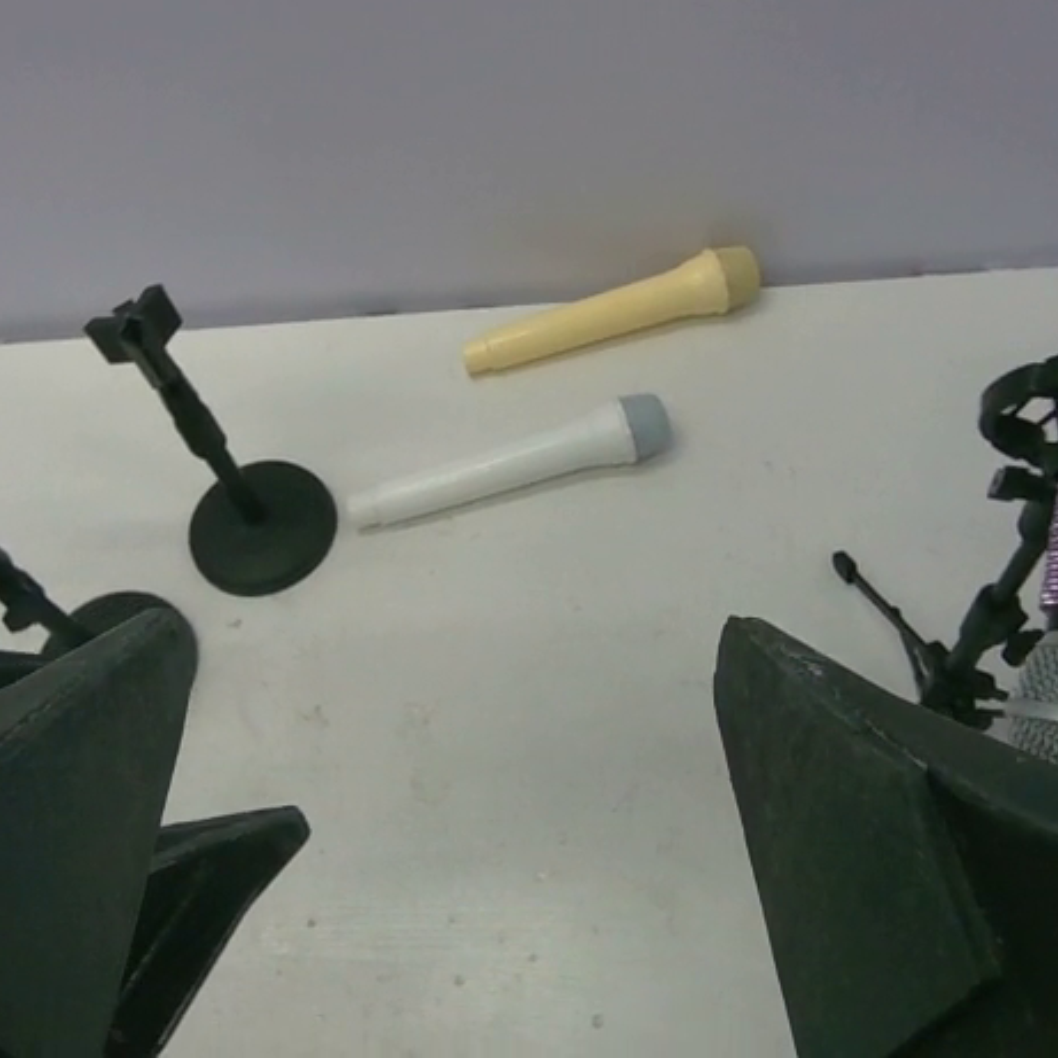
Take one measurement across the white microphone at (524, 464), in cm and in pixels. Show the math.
True size ≈ 23.3 cm
Edge pixels: (354, 522), (667, 417)
Size in pixels = sqrt((667 - 354)^2 + (522 - 417)^2) = 330 px
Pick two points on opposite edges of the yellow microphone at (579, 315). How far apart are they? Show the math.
True size ≈ 22.7 cm
Edge pixels: (467, 344), (758, 271)
Size in pixels = sqrt((758 - 467)^2 + (344 - 271)^2) = 300 px
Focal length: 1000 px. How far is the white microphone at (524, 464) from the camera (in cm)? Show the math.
Depth = focal length * true size / size in pixels = 1000 * 23.3 / 330 = 70.6 cm
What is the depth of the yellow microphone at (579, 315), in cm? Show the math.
Depth = focal length * true size / size in pixels = 1000 * 22.7 / 300 = 75.7 cm
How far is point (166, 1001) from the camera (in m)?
0.263
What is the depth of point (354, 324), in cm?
83.5
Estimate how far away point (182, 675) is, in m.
0.148
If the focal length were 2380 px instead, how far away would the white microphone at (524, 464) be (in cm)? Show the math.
Depth = focal length * true size / size in pixels = 2380 * 23.3 / 330 = 168.0 cm
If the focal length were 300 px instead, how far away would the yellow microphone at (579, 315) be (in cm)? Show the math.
Depth = focal length * true size / size in pixels = 300 * 22.7 / 300 = 22.7 cm
